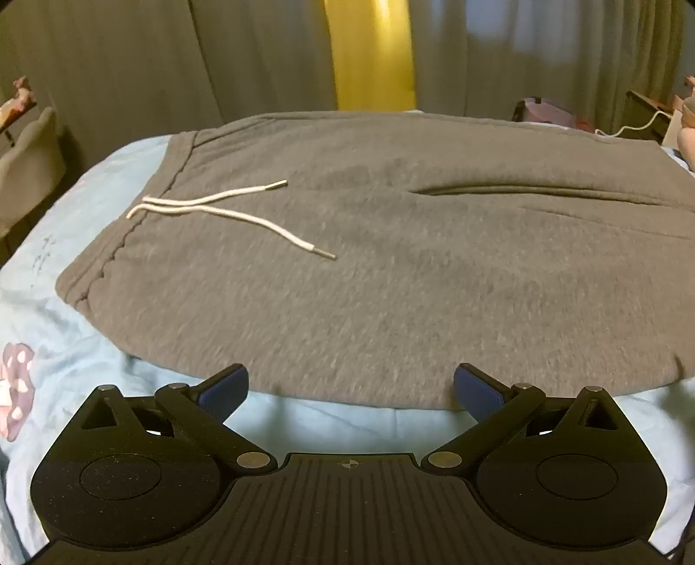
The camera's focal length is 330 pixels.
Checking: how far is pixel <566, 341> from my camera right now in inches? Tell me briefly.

In this image, the depth of pixel <566, 341> is roughly 7.1 inches.

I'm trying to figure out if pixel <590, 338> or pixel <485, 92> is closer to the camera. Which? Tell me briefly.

Of pixel <590, 338> and pixel <485, 92>, nearest the camera position is pixel <590, 338>.

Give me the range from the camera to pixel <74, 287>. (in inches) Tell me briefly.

Seen from the camera, pixel <74, 287> lies at a depth of 9.6 inches.

